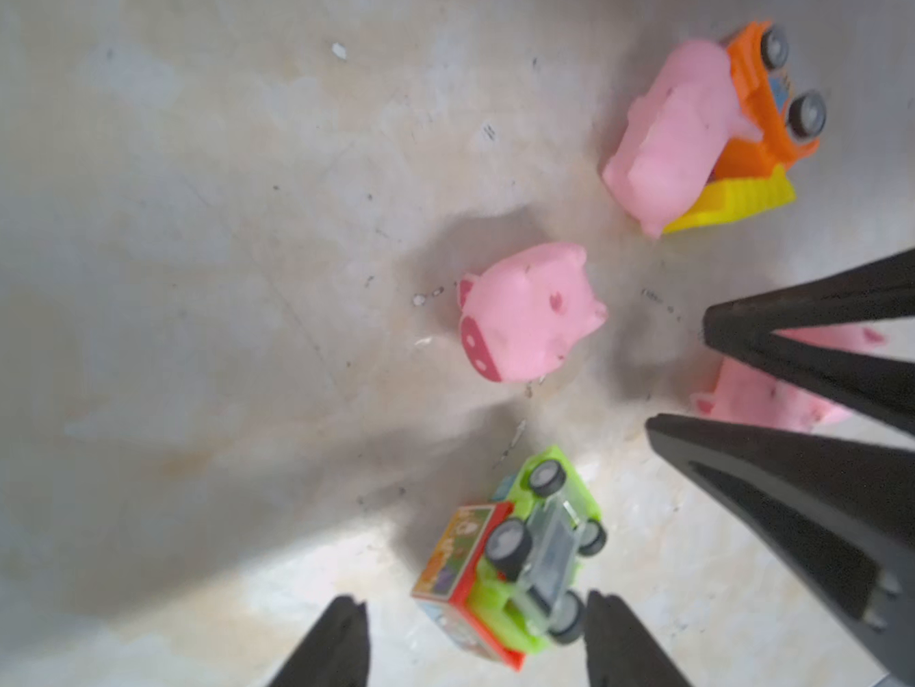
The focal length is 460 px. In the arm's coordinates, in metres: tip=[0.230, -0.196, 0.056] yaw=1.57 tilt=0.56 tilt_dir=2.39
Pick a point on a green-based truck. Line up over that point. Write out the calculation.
Green-based truck: pixel (517, 559)
Going straight down, the gripper lands at: (399, 512)
Offset right in the image: about 0.017 m
Offset up in the image: about 0.001 m
Image right, in the arm's axes = (cos(yaw), sin(yaw)) = (cos(1.57), sin(1.57)) = (0.001, 1.000)
Image up, in the arm's axes = (-sin(yaw), cos(yaw)) = (-1.000, 0.001)
Move = offset right * image right + offset up * image up = 0.017 * (0.001, 1.000) + 0.001 * (-1.000, 0.001) = (-0.001, 0.017) m
New position = tip + move = (0.230, -0.196) + (-0.001, 0.017) = (0.229, -0.179) m
Length of the move = sqrt((-0.001)^2 + 0.017^2) = 0.017 m
Lined up already (within 0.02 m)? 0.017 < 0.02, so yes
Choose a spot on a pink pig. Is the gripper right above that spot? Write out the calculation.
Pink pig: pixel (530, 313)
Going straight down, the gripper lands at: (399, 512)
Offset right in the image: about 0.027 m
Offset up in the image: about 0.054 m
Image right, in the arm's axes = (cos(yaw), sin(yaw)) = (cos(1.57), sin(1.57)) = (0.001, 1.000)
Image up, in the arm's axes = (-sin(yaw), cos(yaw)) = (-1.000, 0.001)
Move = offset right * image right + offset up * image up = 0.027 * (0.001, 1.000) + 0.054 * (-1.000, 0.001) = (-0.054, 0.027) m
New position = tip + move = (0.230, -0.196) + (-0.054, 0.027) = (0.176, -0.169) m
Length of the move = sqrt((-0.054)^2 + 0.027^2) = 0.060 m
Lined up (within 0.02 m)? 0.060 >= 0.02, so no
